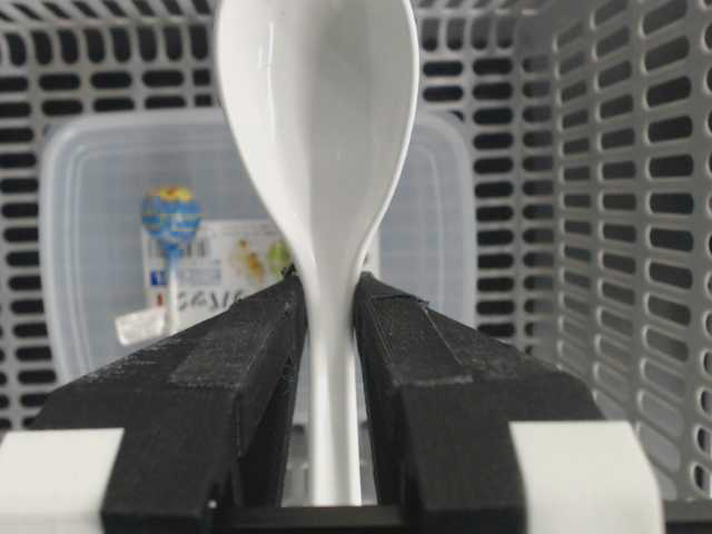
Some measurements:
1. Estimate the distance from the camera to the blue-wrapped lollipop located at (169, 216). Tell me briefly.
32.6 centimetres or so.
2. Quick one: depth of the spot at pixel (510, 319)? Tell me briefly.
It's about 45.0 centimetres away.
3. camera to the spot at pixel (199, 175) distance pls
Tell me briefly.
The camera is 35.1 centimetres from the spot at pixel (199, 175).
4. Where along the depth axis is the spot at pixel (616, 144), counting from the camera? Tell me briefly.
About 36.9 centimetres.
5. At what distance from the camera does the spot at pixel (168, 118) appear? Tell me briefly.
Close to 34.7 centimetres.
